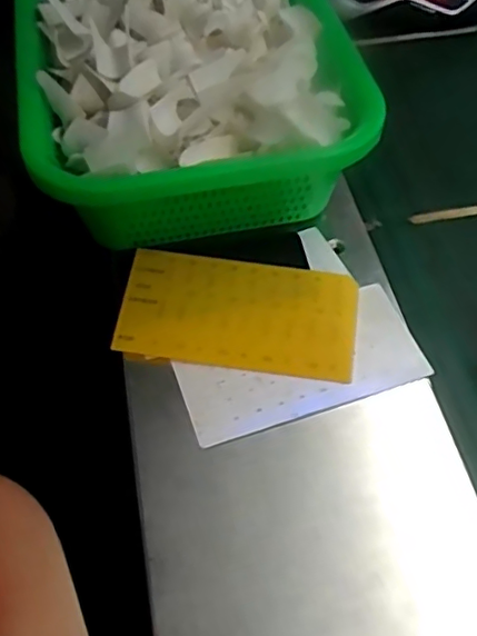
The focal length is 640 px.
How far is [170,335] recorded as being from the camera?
520 mm

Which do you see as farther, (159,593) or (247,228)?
(247,228)

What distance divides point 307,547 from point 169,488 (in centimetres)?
10.4

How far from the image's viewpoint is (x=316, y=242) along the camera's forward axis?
591 mm

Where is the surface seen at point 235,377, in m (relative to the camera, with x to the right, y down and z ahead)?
(-0.003, 0.047, 0.508)

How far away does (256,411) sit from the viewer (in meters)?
0.490

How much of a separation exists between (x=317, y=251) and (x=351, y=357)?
0.114 meters

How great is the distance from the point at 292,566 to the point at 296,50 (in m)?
0.436

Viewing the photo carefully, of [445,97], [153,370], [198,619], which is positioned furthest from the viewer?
[445,97]

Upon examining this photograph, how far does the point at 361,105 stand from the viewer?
21.21 inches

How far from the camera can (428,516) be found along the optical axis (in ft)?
1.453

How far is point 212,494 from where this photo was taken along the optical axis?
1.495ft

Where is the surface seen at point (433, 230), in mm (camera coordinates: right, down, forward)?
(194, -87, 643)

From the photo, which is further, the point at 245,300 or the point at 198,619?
the point at 245,300

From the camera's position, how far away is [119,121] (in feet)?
1.646

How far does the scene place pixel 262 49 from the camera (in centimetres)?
61.7

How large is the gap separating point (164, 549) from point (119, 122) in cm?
31.9

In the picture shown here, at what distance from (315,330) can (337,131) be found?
16.3 cm

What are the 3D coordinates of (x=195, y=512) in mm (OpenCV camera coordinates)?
(-30, 135, 448)

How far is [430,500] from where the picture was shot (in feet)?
1.478

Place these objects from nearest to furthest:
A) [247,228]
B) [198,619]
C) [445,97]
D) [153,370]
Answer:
[198,619] < [153,370] < [247,228] < [445,97]

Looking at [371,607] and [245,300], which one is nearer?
[371,607]

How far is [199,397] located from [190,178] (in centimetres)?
16.6
